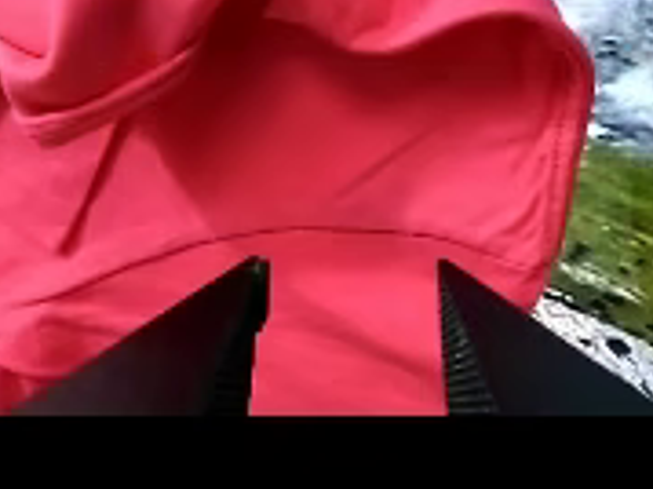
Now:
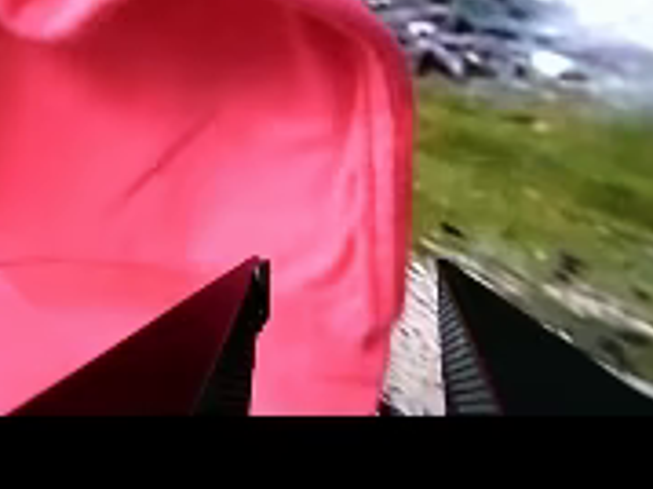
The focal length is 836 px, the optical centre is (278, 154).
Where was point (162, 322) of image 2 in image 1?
on the gripper
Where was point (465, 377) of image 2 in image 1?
on the gripper
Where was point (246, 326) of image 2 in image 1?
on the gripper
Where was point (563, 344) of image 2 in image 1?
on the gripper
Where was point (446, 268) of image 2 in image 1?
on the gripper
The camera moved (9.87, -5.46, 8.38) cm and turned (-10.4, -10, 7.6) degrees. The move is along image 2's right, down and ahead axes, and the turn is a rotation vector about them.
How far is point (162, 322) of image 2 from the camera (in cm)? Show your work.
Match in image 1: it moves with the camera, so can't triangulate
Depth ≈ 13.1 cm
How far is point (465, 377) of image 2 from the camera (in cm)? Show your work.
Match in image 1: it moves with the camera, so can't triangulate
Depth ≈ 13.8 cm
